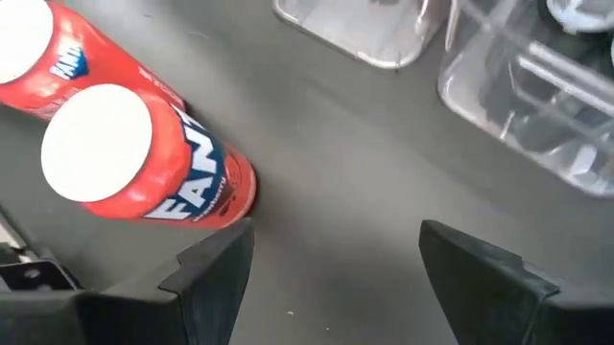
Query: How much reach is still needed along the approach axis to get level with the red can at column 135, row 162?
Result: Roughly 1.3 in ahead of the tips.
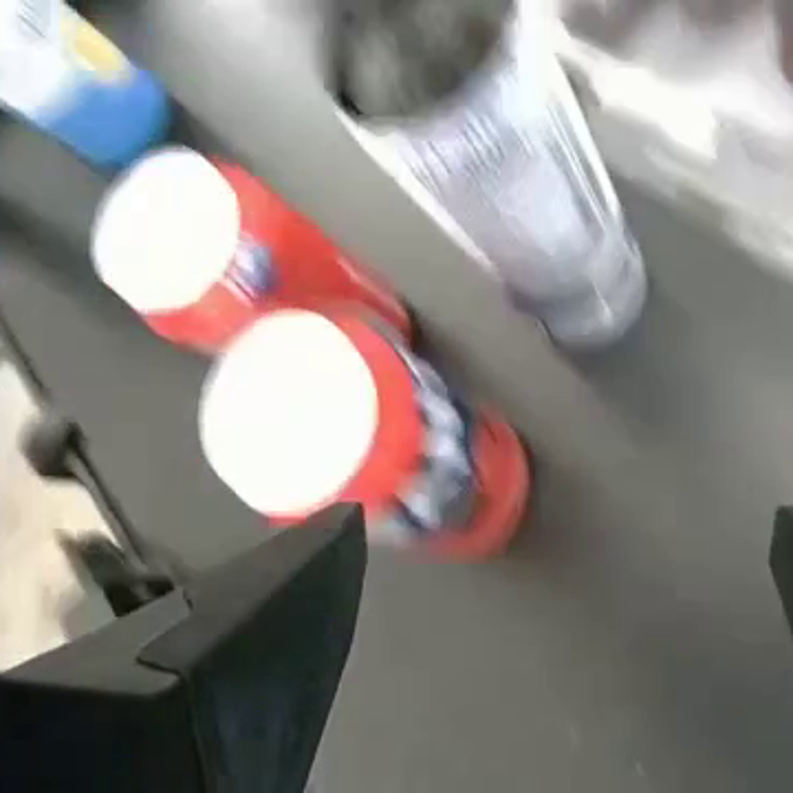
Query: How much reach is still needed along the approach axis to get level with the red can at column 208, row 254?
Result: Roughly 5.8 in ahead of the tips.
